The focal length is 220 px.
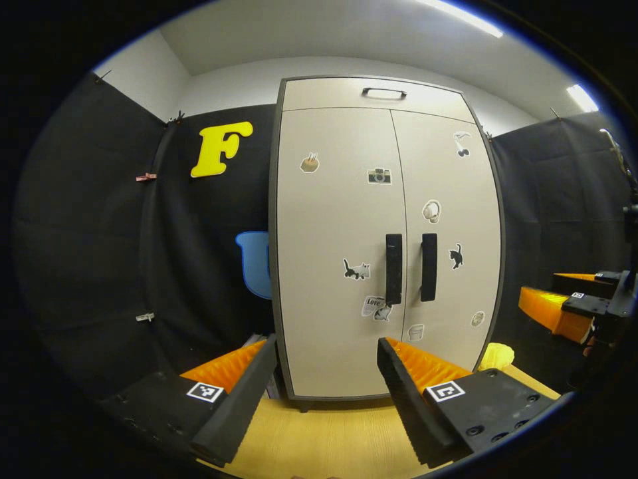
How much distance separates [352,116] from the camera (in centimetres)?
41.1

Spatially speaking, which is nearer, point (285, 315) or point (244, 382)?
point (244, 382)

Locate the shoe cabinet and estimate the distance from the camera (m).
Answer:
(387, 239), 0.366 m

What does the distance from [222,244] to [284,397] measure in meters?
0.714

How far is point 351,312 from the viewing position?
0.406 m

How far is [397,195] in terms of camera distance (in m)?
0.402

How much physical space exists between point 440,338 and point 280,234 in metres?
0.451

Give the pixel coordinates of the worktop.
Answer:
[333,439]

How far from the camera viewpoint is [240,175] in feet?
2.729

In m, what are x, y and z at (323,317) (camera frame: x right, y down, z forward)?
(0.009, 0.182, 0.409)

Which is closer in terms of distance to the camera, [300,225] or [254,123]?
[300,225]

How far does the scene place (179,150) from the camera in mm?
803

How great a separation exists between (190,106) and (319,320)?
1360mm

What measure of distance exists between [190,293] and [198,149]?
2.509 ft

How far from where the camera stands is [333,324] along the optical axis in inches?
16.07

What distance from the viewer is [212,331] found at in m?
0.818

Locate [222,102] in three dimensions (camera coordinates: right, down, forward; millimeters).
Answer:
(-535, -846, 843)

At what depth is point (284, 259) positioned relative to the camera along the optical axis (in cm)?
41.5

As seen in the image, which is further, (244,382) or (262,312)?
(262,312)
